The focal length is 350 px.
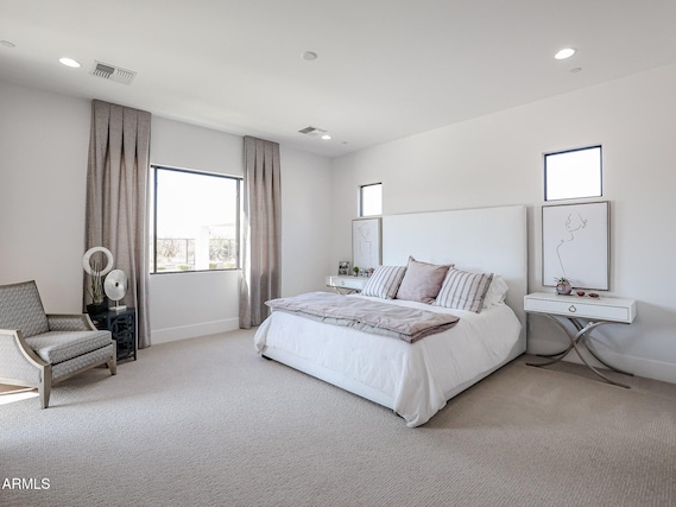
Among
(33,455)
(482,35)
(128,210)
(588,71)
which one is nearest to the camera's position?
(33,455)

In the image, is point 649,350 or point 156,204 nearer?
point 649,350

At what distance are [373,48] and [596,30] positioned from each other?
162cm

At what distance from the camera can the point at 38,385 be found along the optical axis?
2639 mm

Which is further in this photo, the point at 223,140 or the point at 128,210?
the point at 223,140

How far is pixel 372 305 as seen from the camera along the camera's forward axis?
333 cm

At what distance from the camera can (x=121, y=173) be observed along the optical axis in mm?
4020

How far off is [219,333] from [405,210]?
3.17m

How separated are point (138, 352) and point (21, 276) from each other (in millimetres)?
1361

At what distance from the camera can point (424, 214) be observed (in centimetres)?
460

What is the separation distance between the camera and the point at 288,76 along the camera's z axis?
322 centimetres

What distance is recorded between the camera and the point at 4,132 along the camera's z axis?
3.41 meters

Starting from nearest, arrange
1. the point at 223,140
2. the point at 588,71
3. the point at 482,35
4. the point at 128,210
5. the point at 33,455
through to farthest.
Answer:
the point at 33,455 < the point at 482,35 < the point at 588,71 < the point at 128,210 < the point at 223,140

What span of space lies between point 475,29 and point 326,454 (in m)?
3.04

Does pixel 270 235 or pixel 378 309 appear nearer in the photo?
pixel 378 309

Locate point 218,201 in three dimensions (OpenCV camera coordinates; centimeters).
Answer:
(-173, -76, 504)

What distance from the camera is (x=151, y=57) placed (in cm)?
293

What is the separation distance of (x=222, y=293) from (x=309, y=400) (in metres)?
2.71

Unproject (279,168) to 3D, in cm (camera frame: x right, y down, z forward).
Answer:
(-90, -134, 541)

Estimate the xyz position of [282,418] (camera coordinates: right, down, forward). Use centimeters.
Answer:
(-40, 119, 250)

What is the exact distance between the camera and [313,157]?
5.92m

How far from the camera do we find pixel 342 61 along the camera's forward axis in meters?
2.94

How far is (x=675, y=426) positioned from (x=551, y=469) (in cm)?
115
